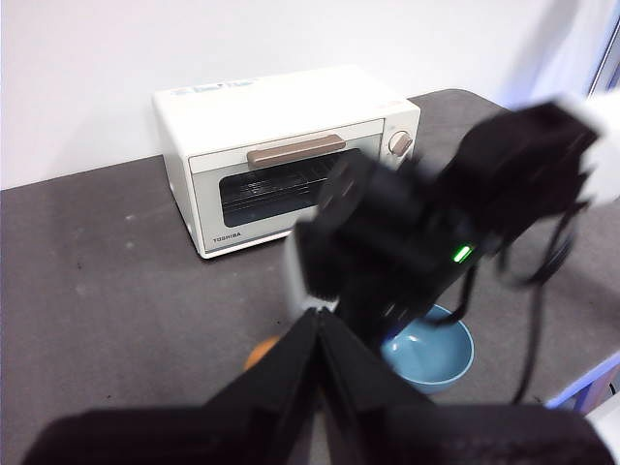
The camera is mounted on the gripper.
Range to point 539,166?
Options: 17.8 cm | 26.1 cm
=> 26.1 cm
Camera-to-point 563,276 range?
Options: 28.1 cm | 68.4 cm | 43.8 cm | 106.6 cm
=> 68.4 cm
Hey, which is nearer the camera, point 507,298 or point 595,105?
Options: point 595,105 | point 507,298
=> point 595,105
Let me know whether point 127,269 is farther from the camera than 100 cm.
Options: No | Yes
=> No
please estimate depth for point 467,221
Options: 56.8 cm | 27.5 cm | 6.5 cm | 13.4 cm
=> 27.5 cm
